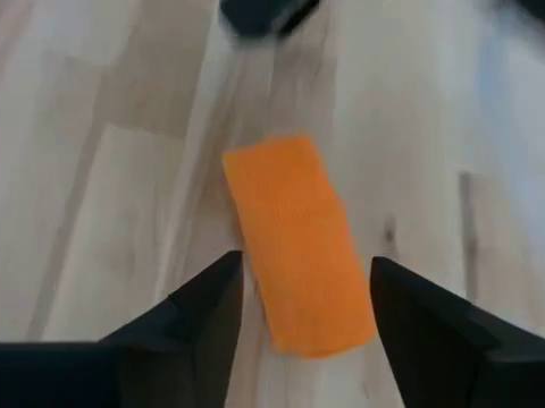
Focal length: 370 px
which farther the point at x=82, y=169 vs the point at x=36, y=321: The point at x=82, y=169
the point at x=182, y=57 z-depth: 22.4 centimetres
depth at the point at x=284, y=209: 16.5 centimetres
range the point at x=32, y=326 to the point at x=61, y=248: 3.6 centimetres
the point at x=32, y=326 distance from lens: 16.4 centimetres
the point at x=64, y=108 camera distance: 19.8 centimetres
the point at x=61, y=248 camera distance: 17.7 centimetres
